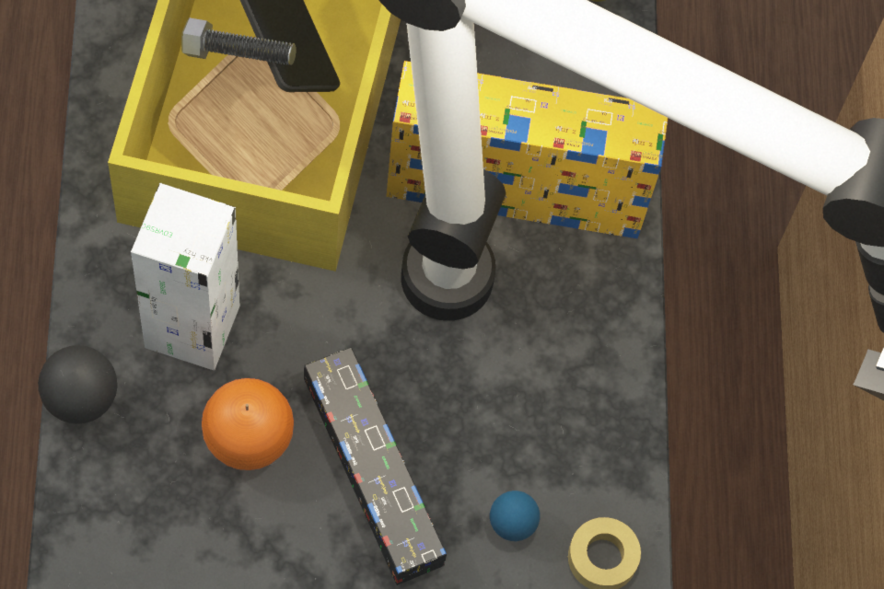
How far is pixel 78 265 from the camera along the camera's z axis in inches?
82.41

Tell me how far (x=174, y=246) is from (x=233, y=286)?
0.469 ft

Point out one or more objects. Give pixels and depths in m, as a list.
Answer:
- tray [252,124]: 2.116 m

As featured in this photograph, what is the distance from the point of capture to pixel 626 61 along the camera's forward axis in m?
1.634

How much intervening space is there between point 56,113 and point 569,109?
105.4 centimetres

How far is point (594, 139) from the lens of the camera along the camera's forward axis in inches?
79.01

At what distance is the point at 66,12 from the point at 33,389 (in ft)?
1.652

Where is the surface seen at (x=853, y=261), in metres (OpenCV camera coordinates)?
(0.429, -0.034, 2.470)

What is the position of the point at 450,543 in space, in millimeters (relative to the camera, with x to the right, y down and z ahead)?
(7, 212, 2013)

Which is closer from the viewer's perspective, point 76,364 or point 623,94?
point 623,94

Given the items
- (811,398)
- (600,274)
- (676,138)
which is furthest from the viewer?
(676,138)

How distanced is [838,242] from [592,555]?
0.666 meters

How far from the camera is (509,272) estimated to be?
211.6cm

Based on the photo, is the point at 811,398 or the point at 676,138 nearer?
the point at 811,398

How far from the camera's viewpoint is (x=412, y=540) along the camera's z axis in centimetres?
197.6

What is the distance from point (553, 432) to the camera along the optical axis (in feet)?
6.754

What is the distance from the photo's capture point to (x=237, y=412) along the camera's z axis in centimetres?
197.2

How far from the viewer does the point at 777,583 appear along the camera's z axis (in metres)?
2.714
